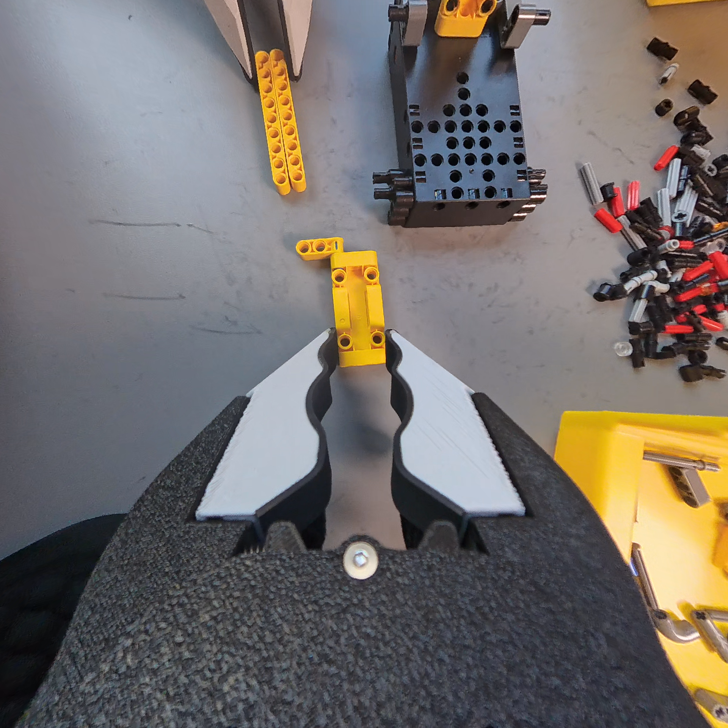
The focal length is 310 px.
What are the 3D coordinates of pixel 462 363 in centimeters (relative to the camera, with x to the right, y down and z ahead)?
(5.2, 0.0, 16.1)

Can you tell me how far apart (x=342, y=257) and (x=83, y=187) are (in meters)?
0.133

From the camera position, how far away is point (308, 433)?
8.1 centimetres

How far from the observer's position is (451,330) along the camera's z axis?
162mm

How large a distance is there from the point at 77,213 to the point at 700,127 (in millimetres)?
342

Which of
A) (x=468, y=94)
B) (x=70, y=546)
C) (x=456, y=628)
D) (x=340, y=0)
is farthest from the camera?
(x=340, y=0)

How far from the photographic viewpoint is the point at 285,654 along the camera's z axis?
0.042 meters

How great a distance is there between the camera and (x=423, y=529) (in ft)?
0.245

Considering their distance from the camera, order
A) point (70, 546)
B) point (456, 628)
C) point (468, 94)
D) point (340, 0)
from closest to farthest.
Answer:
1. point (456, 628)
2. point (70, 546)
3. point (468, 94)
4. point (340, 0)

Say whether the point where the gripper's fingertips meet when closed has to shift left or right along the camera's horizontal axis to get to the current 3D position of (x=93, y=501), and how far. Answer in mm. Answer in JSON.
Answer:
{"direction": "left", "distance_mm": 125}

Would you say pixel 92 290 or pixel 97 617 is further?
pixel 92 290

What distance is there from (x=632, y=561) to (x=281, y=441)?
18.9 cm

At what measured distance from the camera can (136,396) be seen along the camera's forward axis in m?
0.147

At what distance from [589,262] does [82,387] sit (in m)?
0.270

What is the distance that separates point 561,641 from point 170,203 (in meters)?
0.206

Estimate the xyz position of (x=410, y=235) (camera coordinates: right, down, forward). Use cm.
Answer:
(2.5, -6.9, 16.4)

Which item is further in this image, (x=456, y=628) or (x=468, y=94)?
(x=468, y=94)

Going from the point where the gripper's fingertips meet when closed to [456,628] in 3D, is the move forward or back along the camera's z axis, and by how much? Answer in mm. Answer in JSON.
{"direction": "back", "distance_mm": 108}

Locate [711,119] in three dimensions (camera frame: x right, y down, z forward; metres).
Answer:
(0.209, -0.147, 0.184)

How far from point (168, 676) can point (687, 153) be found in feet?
0.987

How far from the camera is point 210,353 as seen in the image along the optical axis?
151 millimetres

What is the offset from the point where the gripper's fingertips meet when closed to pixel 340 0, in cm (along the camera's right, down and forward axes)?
(-1.3, -18.7, 1.7)

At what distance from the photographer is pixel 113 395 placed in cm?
14.6

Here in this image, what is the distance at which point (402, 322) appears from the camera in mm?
160

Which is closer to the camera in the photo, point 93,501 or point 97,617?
point 97,617

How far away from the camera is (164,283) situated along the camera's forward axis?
151 mm

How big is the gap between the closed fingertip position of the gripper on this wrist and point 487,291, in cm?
7.2
